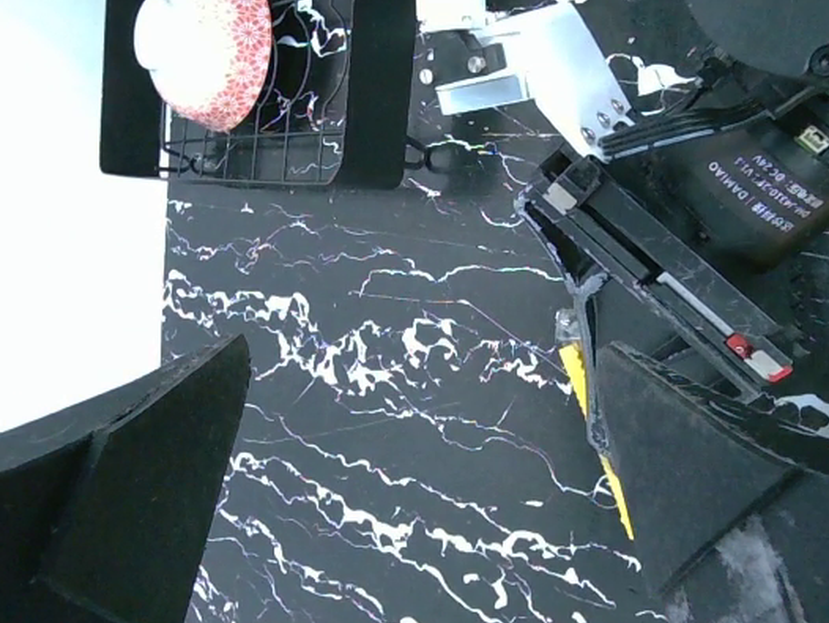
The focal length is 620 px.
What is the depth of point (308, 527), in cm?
45.2
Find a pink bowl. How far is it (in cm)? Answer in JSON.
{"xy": [202, 32], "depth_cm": 40.4}
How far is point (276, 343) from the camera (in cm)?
47.0
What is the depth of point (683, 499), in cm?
10.1
